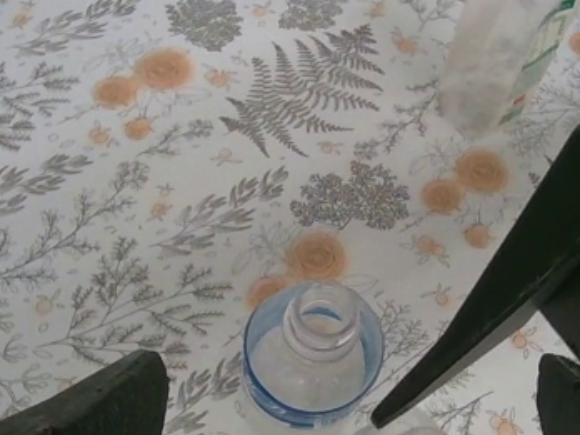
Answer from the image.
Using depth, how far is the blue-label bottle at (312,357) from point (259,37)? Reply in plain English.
~34.3 centimeters
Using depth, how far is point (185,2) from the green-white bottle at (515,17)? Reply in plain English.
~27.1 centimeters
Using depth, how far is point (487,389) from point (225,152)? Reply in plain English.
~24.5 centimeters
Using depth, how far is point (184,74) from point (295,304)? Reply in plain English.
~30.4 centimeters
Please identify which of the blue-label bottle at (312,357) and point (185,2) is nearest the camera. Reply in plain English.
Closer: the blue-label bottle at (312,357)
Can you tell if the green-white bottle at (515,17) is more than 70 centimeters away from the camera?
no
